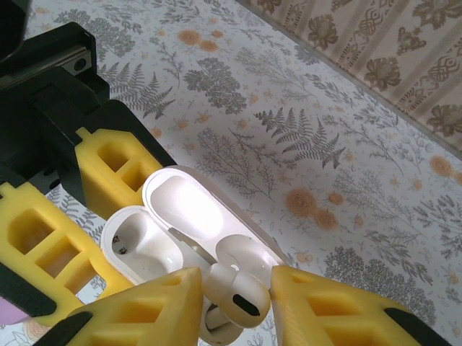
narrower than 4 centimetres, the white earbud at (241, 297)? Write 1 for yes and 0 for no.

1

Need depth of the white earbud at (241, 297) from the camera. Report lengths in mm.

86 millimetres

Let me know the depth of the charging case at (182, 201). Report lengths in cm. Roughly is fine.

9 centimetres

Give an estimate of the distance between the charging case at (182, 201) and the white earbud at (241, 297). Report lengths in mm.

35 millimetres

